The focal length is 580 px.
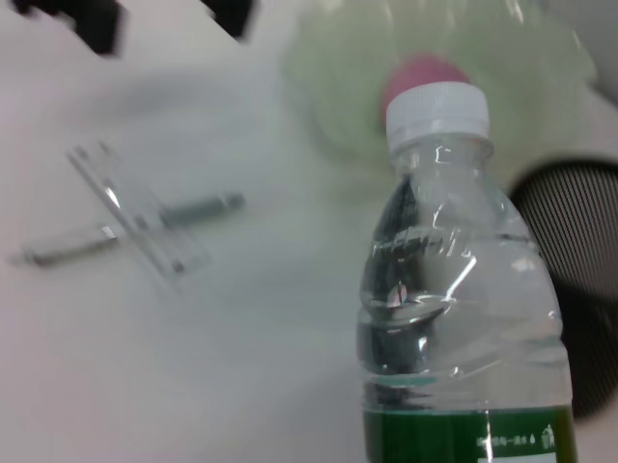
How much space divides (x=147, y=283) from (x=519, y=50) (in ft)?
1.069

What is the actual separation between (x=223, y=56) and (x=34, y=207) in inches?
8.29

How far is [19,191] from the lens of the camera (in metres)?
0.400

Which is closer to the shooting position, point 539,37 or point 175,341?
point 175,341

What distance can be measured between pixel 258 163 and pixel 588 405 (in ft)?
0.840

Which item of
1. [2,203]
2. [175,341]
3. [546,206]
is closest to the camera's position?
[546,206]

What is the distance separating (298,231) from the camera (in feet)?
1.235

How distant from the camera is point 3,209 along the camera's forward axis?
1.273 feet

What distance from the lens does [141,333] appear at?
32.6 centimetres

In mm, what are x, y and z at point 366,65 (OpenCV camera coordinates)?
(41, -137, 476)

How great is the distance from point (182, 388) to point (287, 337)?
0.061m

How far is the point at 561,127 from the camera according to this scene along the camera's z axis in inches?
16.96

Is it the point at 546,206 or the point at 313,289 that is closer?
the point at 546,206

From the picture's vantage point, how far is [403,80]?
1.301 ft

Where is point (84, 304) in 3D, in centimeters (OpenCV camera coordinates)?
(-13.3, 4.1, 33.9)

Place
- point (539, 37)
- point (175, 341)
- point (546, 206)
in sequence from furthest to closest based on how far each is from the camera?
point (539, 37), point (175, 341), point (546, 206)

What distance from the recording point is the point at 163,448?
0.930 feet

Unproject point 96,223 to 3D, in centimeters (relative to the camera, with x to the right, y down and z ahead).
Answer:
(-14.1, -0.6, 37.7)

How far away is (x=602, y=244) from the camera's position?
0.282 m

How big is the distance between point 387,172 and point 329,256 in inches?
3.48

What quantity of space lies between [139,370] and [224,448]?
0.064 m

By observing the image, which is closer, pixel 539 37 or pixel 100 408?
pixel 100 408

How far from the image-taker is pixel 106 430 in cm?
28.9
